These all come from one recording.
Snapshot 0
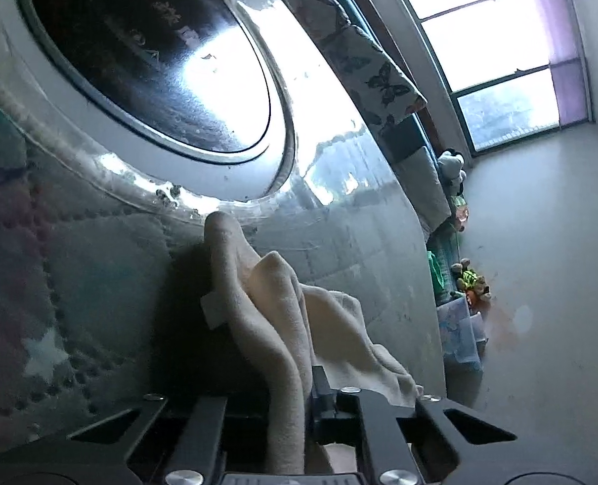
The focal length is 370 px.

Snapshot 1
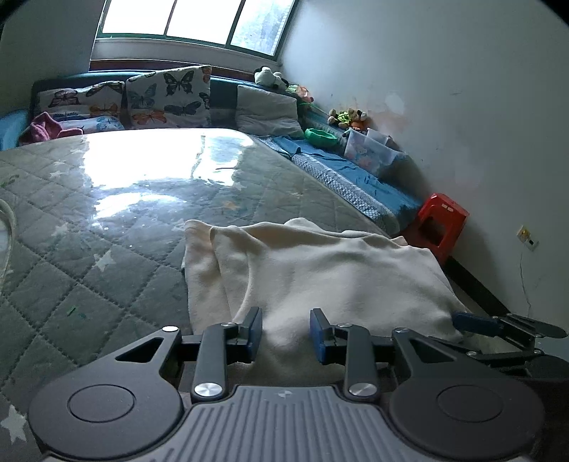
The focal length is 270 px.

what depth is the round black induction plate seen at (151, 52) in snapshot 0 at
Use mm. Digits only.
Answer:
176
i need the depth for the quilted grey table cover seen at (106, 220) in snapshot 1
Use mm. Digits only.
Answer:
218
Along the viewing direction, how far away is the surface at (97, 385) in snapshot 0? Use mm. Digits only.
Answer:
94
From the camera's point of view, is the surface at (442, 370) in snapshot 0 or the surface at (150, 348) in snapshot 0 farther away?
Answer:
surface at (442, 370) in snapshot 0
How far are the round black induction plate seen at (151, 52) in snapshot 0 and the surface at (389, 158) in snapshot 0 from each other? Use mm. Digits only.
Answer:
2137
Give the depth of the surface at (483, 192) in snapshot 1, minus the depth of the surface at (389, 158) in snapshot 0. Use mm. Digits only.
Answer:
-731
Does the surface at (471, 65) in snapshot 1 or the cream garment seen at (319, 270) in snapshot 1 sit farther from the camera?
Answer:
surface at (471, 65) in snapshot 1
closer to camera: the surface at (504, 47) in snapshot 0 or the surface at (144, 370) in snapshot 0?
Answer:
surface at (144, 370) in snapshot 0
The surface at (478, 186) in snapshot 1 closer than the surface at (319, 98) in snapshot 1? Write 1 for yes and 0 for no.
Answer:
1
